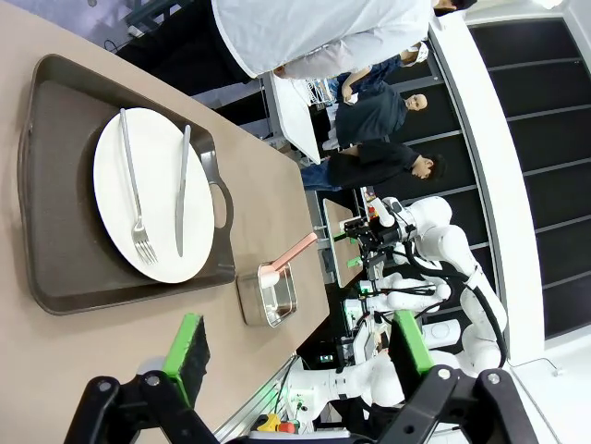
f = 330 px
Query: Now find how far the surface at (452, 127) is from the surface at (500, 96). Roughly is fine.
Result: Approximately 2 ft.
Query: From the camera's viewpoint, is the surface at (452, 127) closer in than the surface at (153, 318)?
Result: No.
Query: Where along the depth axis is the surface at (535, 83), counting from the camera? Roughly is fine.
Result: Approximately 9 ft.
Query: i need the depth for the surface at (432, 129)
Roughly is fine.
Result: Approximately 11 ft.
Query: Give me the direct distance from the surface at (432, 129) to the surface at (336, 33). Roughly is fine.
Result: Approximately 10 ft.
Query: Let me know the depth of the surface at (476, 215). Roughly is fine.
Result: Approximately 11 ft.
